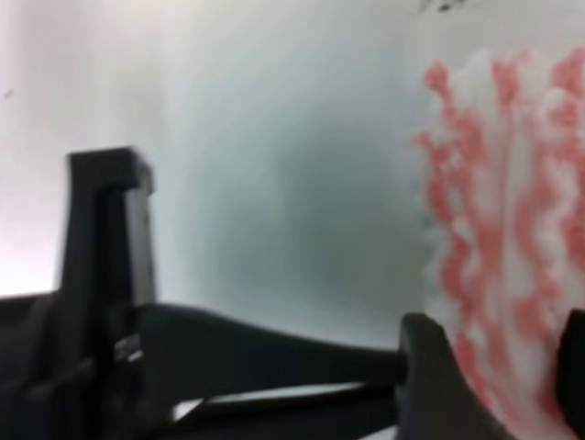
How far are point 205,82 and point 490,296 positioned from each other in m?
0.113

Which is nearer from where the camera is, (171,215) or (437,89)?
(437,89)

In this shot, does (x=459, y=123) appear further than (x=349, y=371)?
Yes

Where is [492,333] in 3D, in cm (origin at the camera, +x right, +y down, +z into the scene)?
(5.5, 3.1, 15.5)

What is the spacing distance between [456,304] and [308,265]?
0.048 metres

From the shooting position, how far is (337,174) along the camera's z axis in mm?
172

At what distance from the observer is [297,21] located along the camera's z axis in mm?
170

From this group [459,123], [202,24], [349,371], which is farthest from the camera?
[202,24]

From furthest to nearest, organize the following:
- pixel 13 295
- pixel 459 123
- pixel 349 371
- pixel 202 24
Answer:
pixel 13 295 > pixel 202 24 > pixel 459 123 > pixel 349 371

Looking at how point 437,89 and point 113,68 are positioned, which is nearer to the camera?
point 437,89

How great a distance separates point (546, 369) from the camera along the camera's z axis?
15.0cm

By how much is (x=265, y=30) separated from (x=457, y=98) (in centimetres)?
6.3

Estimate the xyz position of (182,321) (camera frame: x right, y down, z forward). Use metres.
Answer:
(-0.025, 0.023, 0.124)

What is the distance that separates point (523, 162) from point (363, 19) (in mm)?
59

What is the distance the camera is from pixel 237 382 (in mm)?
123

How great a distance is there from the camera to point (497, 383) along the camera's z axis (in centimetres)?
15.6

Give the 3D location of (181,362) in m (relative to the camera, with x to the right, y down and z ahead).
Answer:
(-0.025, 0.032, 0.124)

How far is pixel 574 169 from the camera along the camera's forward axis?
13.9 centimetres

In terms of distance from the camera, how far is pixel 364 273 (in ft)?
0.565

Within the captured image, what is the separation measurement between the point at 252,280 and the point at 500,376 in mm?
84

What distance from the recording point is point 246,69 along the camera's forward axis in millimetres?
181

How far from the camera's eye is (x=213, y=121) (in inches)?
7.53

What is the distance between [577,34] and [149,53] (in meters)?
0.136
